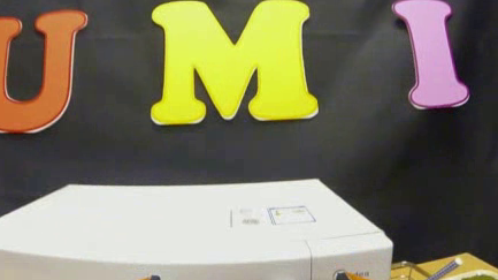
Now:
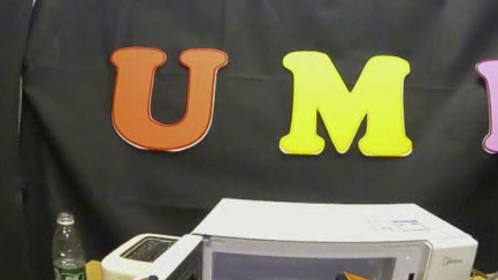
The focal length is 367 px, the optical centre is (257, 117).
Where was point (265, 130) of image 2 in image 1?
[134, 98]
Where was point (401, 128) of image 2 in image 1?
[303, 83]
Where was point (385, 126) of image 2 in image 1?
[282, 82]
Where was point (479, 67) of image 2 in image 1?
[396, 7]
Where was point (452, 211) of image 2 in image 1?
[377, 183]
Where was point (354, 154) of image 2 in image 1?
[245, 120]
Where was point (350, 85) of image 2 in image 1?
[234, 37]
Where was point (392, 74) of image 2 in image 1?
[287, 20]
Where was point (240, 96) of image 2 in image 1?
[105, 60]
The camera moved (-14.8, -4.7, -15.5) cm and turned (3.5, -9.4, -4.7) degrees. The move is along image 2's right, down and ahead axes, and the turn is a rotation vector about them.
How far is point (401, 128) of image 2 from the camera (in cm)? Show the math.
Same point in image 1: (303, 83)
Lens distortion: too large to triangulate
Estimated depth ≈ 86.7 cm
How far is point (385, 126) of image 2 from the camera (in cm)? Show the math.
Same point in image 1: (282, 82)
Lens distortion: too large to triangulate
Estimated depth ≈ 87.1 cm
